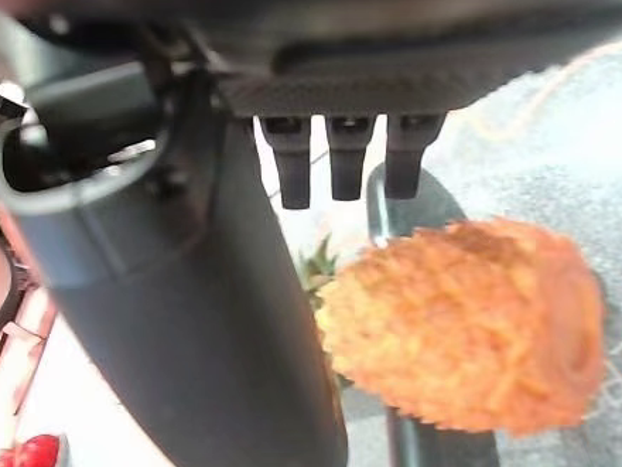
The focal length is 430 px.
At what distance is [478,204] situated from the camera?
25.9cm

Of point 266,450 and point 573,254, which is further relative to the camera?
point 573,254

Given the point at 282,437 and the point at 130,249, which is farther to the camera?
the point at 282,437

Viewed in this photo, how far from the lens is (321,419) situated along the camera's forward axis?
7.9 cm

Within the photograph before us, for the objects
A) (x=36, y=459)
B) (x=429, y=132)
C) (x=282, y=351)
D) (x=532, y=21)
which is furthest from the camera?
(x=36, y=459)

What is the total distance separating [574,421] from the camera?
0.480 ft

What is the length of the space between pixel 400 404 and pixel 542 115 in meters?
0.18

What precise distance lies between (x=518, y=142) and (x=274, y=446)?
237mm

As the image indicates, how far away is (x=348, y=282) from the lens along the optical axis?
0.619 ft

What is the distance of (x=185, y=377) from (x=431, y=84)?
0.06m

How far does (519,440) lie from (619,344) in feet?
0.20

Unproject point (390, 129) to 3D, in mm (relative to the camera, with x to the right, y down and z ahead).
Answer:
(23, -30, 123)

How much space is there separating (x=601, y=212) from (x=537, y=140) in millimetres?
61

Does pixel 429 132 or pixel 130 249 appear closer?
pixel 130 249

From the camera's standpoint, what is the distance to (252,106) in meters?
0.07

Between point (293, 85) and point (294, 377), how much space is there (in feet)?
0.15

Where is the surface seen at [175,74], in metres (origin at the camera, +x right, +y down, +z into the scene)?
(-0.019, -0.022, 0.059)

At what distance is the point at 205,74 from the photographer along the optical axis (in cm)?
6.1

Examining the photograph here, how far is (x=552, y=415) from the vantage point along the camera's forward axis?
0.14m

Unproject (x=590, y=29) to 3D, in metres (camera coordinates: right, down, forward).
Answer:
(0.032, -0.023, 0.049)

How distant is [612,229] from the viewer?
0.633 ft

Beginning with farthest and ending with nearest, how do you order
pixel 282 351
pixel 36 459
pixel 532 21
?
pixel 36 459 → pixel 282 351 → pixel 532 21

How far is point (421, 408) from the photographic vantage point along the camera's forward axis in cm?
15.8
